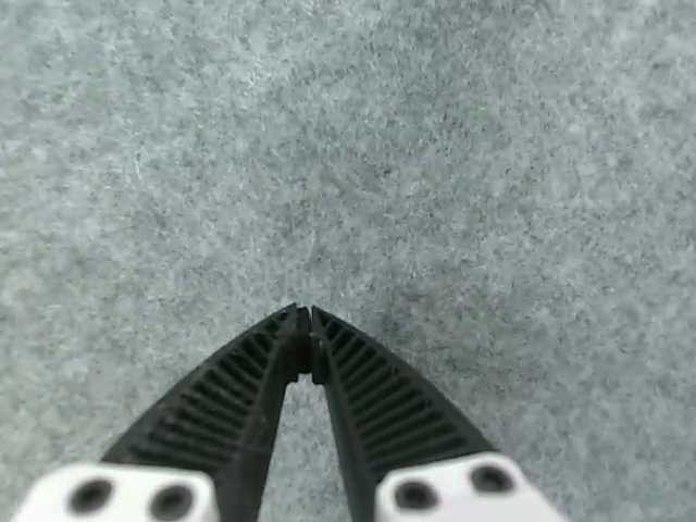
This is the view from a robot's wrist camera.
From the viewpoint of this photo, point 78,297 is 141 millimeters away.
Given point 87,469 and point 421,59, the farther one from the lens is point 421,59.
Measured in 3D, the distance from point 421,59 to point 184,129 is 73 millimeters.
The distance between the lens and point 39,291 is 141 millimeters.
Seen from the camera, point 156,45 lies at a depth of 143 millimeters.
